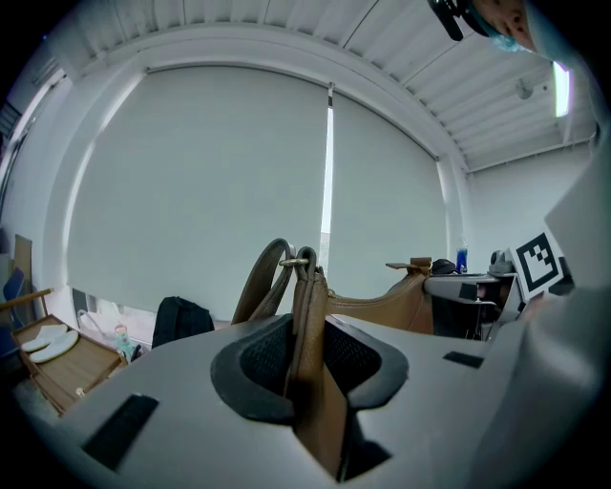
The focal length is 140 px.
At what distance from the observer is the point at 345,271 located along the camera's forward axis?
82.2 centimetres

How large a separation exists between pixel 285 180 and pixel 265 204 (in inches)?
6.99

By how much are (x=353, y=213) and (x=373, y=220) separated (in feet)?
0.576

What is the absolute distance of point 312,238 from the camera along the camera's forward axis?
0.766 metres

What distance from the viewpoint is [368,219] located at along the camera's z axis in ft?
2.963

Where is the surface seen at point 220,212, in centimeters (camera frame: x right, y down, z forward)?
(-41.0, -14.6, 60.9)

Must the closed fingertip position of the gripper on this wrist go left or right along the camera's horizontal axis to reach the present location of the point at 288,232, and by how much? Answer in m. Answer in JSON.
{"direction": "left", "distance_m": 0.100}

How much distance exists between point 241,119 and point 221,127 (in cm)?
12.2

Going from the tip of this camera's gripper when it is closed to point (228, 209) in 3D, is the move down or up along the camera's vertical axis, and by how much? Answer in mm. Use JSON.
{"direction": "up", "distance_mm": 214}

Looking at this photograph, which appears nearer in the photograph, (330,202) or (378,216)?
(330,202)

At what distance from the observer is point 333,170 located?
825mm

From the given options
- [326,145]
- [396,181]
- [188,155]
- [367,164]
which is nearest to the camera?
[188,155]

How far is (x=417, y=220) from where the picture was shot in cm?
112.4

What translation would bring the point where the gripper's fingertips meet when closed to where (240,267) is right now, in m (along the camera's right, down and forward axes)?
(-0.324, 0.062, 0.527)

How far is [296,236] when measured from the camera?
2.414 feet

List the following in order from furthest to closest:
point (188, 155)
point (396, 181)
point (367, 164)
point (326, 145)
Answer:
point (396, 181) > point (367, 164) > point (326, 145) > point (188, 155)

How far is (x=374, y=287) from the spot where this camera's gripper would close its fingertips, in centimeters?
94.6

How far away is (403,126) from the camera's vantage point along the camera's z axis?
1122mm

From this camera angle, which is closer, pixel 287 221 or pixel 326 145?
pixel 287 221

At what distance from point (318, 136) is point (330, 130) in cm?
13.1

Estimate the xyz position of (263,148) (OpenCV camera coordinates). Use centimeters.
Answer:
(-23.6, -52.2, 68.7)

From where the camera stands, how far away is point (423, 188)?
1.211m

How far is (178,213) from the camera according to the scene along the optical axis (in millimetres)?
535

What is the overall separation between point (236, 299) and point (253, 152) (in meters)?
0.762

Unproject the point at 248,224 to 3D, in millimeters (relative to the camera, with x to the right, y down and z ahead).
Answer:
(-279, -89, 657)

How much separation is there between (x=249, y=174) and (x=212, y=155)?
0.231 m

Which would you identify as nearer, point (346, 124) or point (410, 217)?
point (346, 124)
